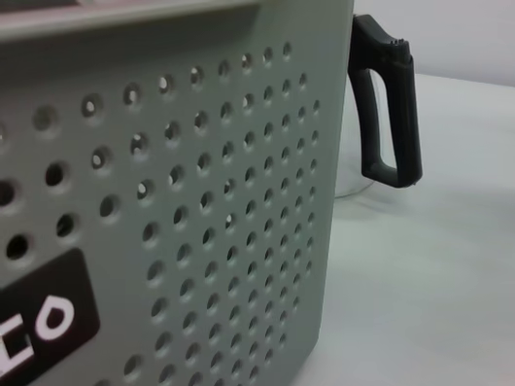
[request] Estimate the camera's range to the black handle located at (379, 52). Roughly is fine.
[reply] Approx. 14 inches.
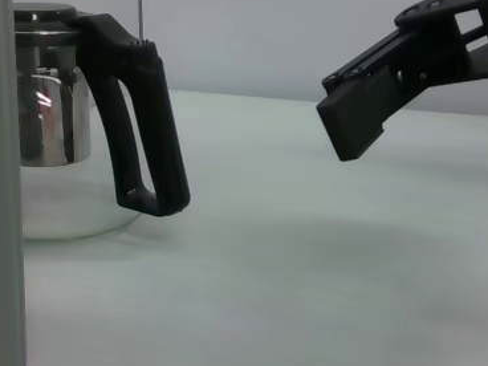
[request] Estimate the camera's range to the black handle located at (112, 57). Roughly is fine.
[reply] Approx. 16 inches.
